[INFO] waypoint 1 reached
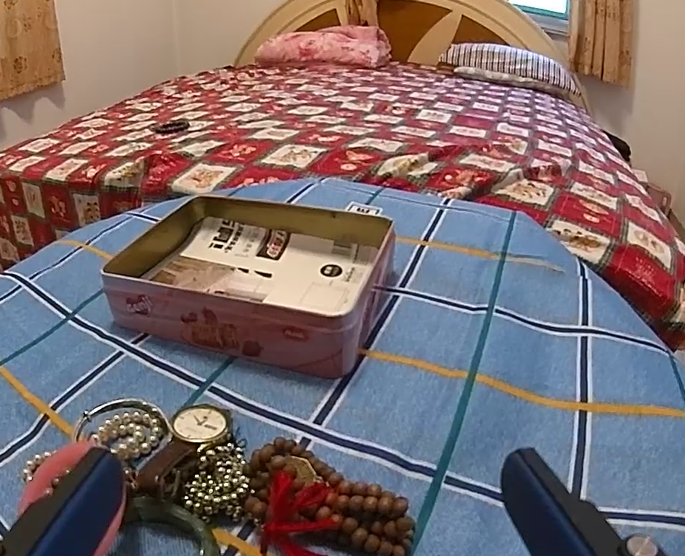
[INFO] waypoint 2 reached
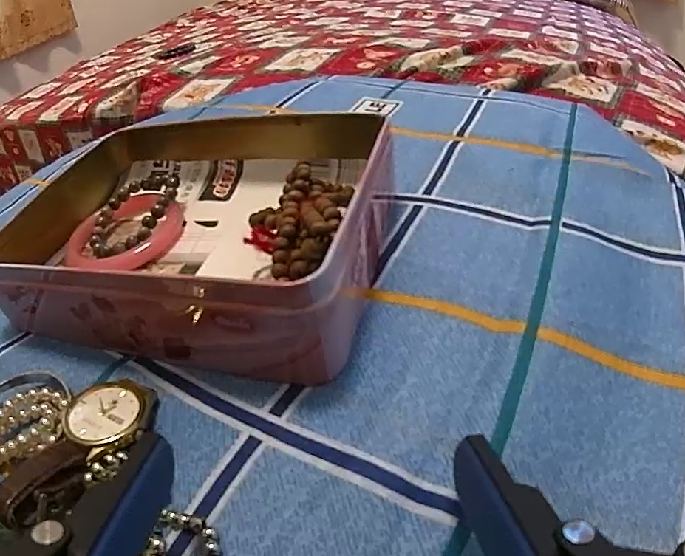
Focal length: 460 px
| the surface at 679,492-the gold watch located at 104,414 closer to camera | the surface at 679,492 |
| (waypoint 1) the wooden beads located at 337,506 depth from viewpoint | 0.18 m |
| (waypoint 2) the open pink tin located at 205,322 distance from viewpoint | 0.15 m |
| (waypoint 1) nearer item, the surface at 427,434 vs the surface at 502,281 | the surface at 427,434 |
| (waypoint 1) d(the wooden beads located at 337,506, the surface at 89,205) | 0.74 m |
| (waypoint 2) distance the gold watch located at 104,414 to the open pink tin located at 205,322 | 0.05 m |
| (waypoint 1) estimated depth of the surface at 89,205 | 0.72 m |
